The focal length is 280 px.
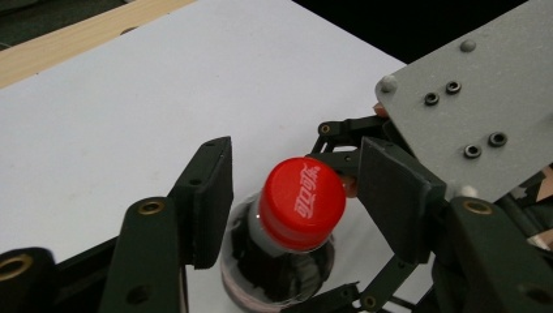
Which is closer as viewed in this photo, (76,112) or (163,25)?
(76,112)

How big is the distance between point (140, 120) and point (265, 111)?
0.15 m

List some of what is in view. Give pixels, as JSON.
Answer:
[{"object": "bottle", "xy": [287, 248]}]

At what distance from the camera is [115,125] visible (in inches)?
12.44

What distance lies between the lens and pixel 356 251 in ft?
0.91

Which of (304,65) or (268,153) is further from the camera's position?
(304,65)

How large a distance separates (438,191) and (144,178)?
0.911 feet

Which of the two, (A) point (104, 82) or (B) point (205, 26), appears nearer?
(A) point (104, 82)

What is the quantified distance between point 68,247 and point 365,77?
0.41 meters

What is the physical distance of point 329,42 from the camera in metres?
0.46

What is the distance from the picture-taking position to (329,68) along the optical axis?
16.52 inches

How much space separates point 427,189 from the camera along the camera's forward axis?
2.90 inches

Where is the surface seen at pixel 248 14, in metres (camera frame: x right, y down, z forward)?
(-0.044, -0.234, 0.466)

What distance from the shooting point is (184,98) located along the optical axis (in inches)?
13.77

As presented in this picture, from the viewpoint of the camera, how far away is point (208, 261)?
0.08 m

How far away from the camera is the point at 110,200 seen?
27.1cm

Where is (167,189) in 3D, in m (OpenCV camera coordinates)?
(-0.108, 0.034, 0.284)

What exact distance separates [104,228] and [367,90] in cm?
36.1
